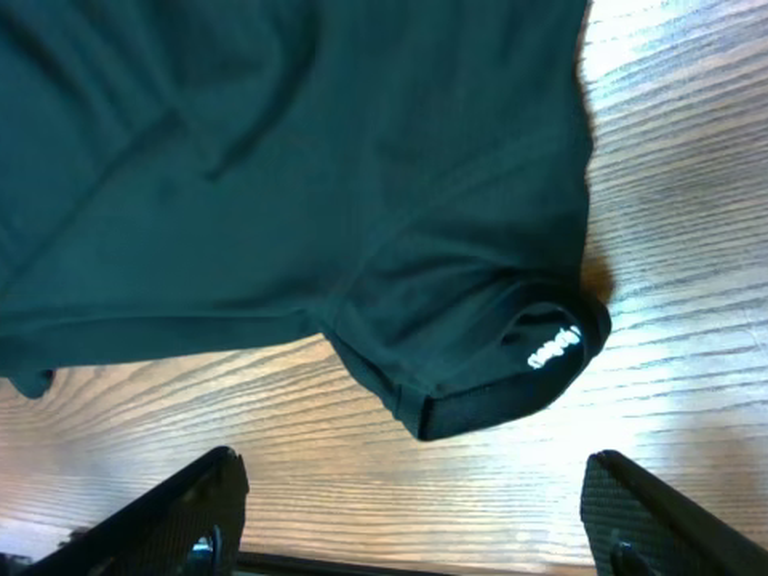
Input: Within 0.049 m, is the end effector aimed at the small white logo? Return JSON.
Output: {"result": false}
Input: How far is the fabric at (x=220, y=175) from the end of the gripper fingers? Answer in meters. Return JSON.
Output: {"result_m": 0.239}
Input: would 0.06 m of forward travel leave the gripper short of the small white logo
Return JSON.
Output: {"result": true}
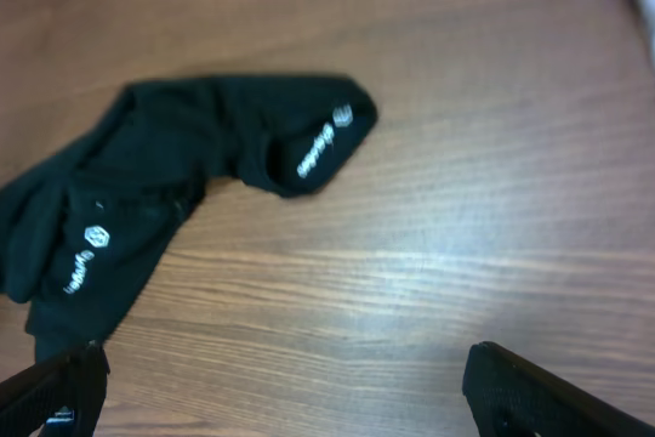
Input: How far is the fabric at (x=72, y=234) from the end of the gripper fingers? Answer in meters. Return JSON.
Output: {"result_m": 0.392}
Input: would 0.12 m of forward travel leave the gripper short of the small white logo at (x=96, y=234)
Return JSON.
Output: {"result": true}
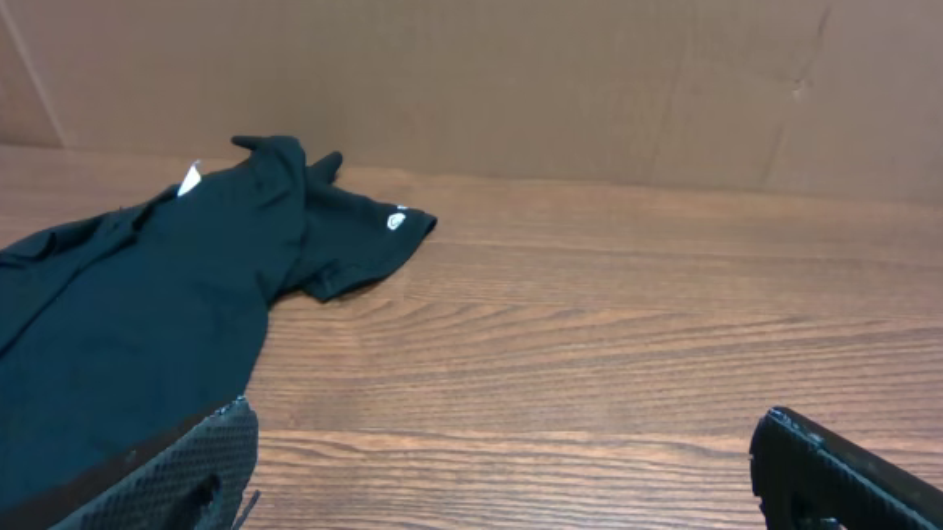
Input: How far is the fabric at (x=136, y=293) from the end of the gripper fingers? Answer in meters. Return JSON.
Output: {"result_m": 0.319}
